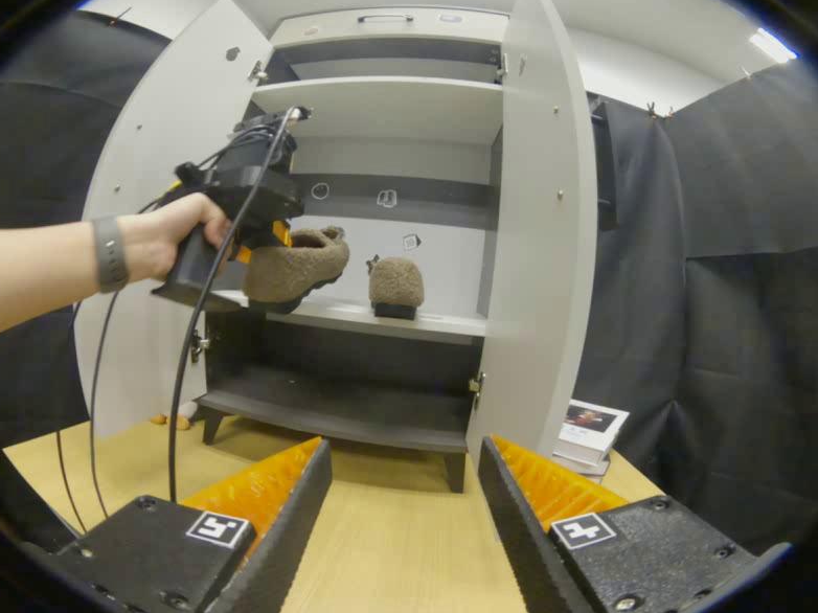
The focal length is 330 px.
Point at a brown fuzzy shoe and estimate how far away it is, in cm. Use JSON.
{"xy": [394, 274], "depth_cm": 41.0}
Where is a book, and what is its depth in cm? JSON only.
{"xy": [590, 431], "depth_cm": 55.7}
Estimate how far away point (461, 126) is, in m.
0.59
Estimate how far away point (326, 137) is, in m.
0.71
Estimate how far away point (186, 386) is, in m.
0.45
